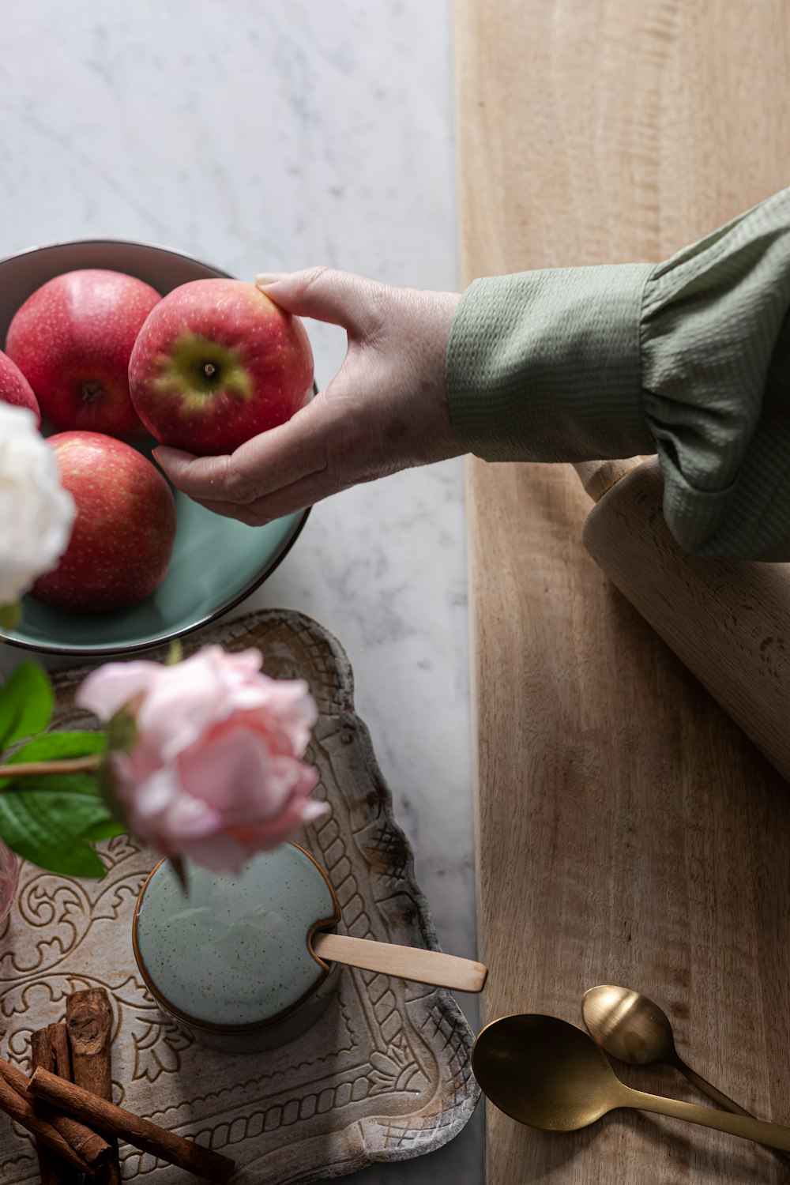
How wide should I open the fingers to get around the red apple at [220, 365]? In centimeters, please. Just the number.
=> 8.1
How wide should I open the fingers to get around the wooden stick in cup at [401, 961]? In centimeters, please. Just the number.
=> 1.3
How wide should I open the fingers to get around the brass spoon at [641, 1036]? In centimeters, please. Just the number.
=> 2.8
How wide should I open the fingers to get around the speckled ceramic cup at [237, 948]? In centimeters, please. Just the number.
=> 8.5
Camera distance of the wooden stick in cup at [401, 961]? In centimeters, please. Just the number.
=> 54.6
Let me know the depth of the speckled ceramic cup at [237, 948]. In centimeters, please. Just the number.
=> 55.2
